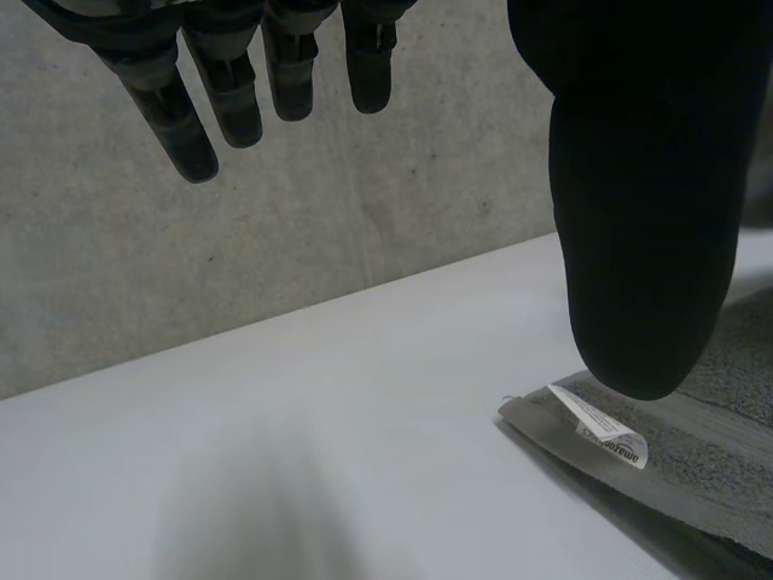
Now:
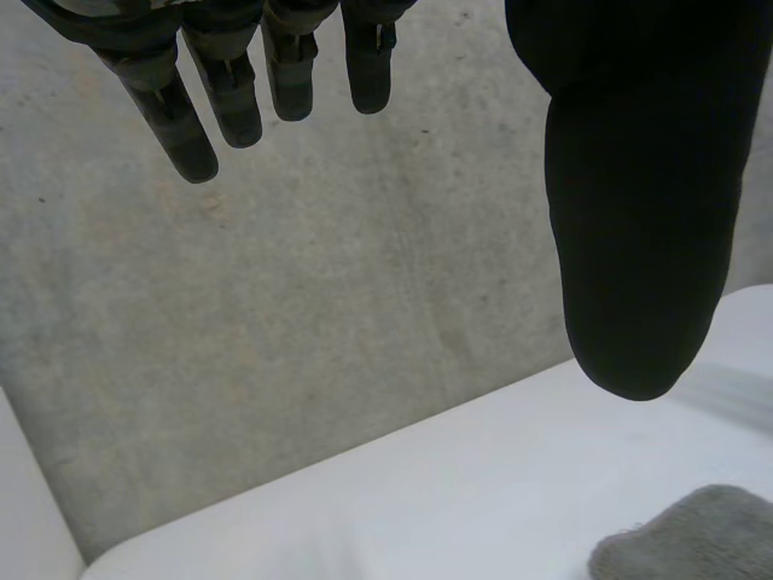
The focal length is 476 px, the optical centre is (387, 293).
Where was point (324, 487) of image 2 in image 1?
[221, 353]
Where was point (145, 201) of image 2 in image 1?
out of view
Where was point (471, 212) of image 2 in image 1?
[407, 70]
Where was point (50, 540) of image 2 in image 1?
out of view
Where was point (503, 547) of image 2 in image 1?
[416, 388]
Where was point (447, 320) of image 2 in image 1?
[372, 190]
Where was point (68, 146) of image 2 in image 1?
out of view
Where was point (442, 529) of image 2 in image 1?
[351, 378]
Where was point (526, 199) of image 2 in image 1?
[466, 67]
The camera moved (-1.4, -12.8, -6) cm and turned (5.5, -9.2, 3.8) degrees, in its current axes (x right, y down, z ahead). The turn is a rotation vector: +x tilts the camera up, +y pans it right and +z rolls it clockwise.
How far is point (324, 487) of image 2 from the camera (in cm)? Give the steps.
Match in image 1: (221, 353)
Lens distortion: small
Corrected for the turn = (221, 353) rotated by (-5.5, 9.2, -3.8) degrees = (306, 405)
Shift in y = 405 − 487 = -82 px
Pixels from centre = 405 − 293 = 112 px
Depth = (focal length × move down − pixels from centre × move ahead) / shift = (476 × (-12.8) − 112 × (-6)) / (-82) = (-6092.8 − (-672)) / (-82) = -5420.8 / (-82) = 66.1 cm
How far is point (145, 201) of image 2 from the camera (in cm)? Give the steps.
Match in image 1: out of view, so can't triangulate
Depth ≈ 62.7 cm
